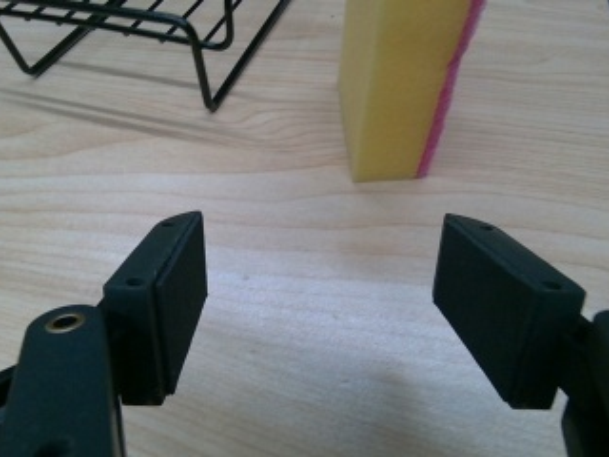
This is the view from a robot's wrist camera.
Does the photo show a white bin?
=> no
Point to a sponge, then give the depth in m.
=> column 402, row 86, 0.132 meters
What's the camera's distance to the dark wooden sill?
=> not in frame
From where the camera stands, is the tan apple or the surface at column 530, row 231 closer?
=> no tan apple in this image
